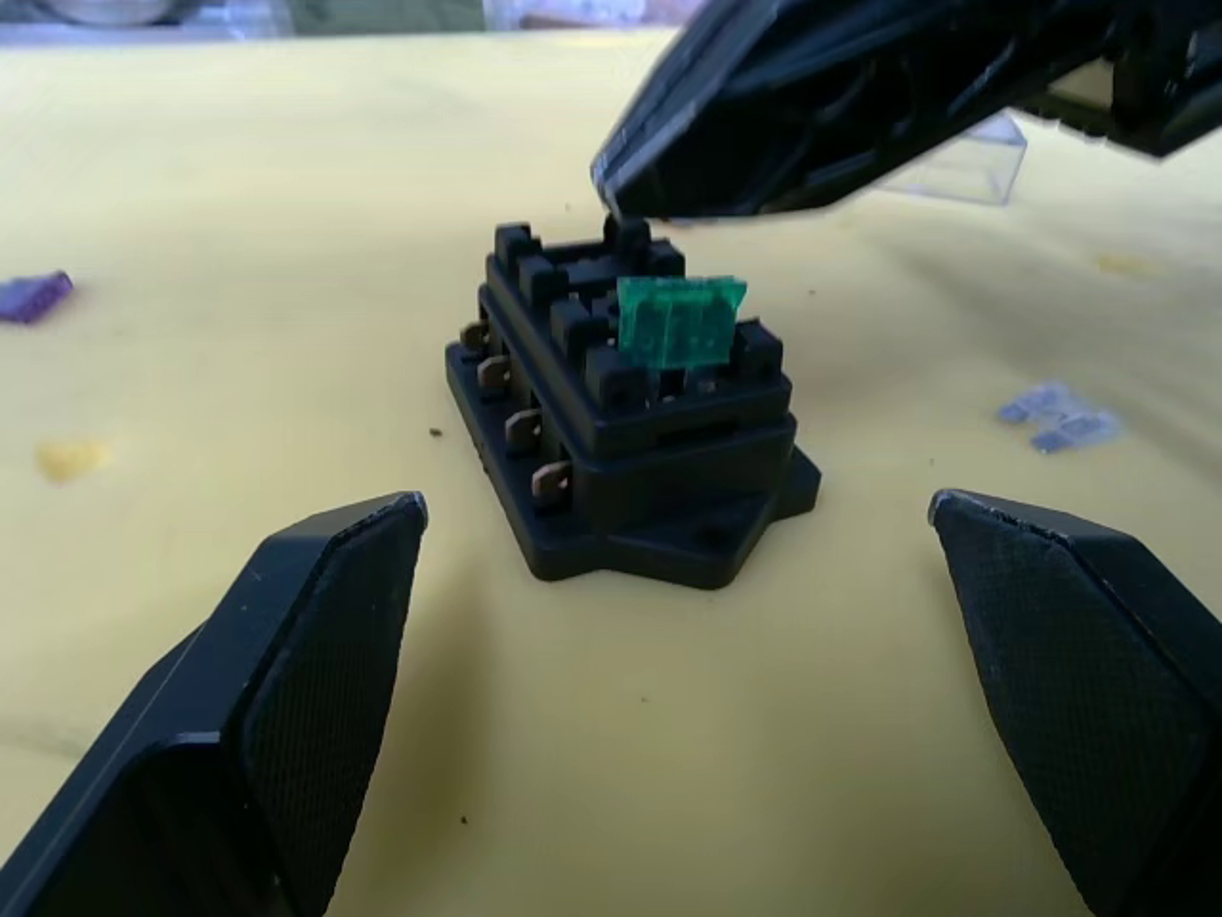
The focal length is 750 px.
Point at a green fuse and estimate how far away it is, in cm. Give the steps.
Pixel: (682, 318)
Edge pixels: (616, 323), (735, 325)
Apparent span = √((735 − 616)² + (325 − 323)²) = 119 px
Real span ≈ 1.8 cm
Depth = focal length × real span / apparent span = 750 × 1.8 / 119 = 11.3 cm
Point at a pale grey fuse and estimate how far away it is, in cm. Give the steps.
Pixel: (1054, 413)
Edge pixels: (1018, 396), (1096, 444)
Apparent span = √((1096 − 1018)² + (444 − 396)²) = 92 px
Real span ≈ 1.9 cm
Depth = focal length × real span / apparent span = 750 × 1.9 / 92 = 15.5 cm
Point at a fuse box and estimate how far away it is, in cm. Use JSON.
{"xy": [631, 430], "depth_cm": 10.9}
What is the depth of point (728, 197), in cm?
10.1
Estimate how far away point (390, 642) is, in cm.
9.0
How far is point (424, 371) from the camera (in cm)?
16.5
